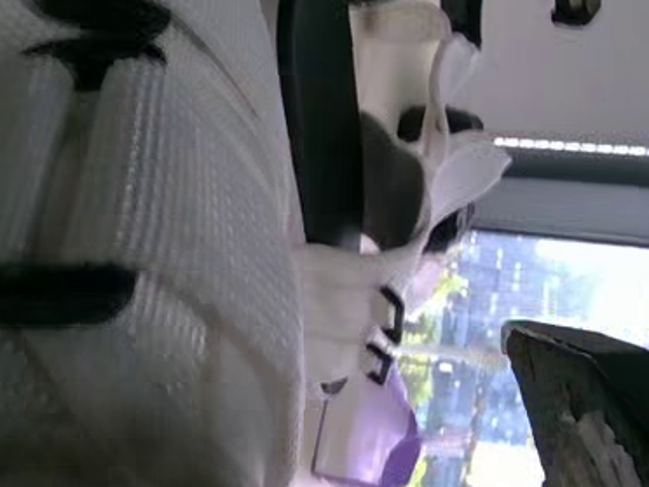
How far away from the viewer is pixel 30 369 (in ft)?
0.195

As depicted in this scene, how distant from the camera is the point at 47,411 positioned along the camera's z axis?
0.060 meters

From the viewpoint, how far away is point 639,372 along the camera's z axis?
7.6 cm

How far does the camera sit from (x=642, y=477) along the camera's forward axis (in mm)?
69

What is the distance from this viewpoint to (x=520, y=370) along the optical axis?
0.317 ft

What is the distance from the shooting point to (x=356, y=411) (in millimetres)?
456
